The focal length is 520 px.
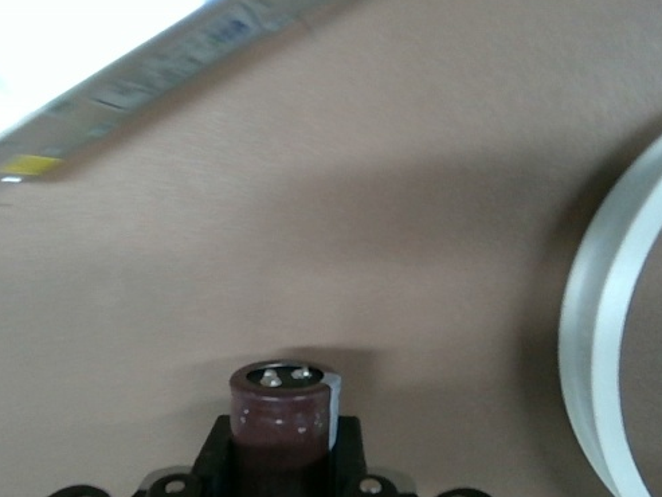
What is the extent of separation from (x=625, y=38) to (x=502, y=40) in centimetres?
3.4

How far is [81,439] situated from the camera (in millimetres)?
177

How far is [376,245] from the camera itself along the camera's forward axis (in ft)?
0.535

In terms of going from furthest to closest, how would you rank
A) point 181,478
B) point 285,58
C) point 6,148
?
point 285,58
point 6,148
point 181,478

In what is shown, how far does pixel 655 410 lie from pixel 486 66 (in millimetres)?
119

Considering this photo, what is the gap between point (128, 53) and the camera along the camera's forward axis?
12.5 centimetres

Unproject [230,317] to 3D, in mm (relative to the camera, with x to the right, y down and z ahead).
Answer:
(-33, 23, 169)

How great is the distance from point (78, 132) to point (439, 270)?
116mm

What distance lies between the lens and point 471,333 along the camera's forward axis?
16.4cm

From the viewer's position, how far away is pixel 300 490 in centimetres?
13.0

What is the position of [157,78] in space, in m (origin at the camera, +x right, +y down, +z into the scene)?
(-0.049, -0.048, 0.147)

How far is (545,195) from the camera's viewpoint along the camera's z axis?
0.519 ft

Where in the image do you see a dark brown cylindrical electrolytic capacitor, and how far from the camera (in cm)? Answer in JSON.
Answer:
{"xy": [279, 457], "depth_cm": 12.9}

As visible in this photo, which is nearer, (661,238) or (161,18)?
(161,18)

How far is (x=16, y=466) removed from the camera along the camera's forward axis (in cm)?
17.9

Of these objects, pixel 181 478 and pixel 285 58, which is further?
pixel 285 58

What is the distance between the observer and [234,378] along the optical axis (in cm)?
14.1

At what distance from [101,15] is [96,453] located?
141 mm
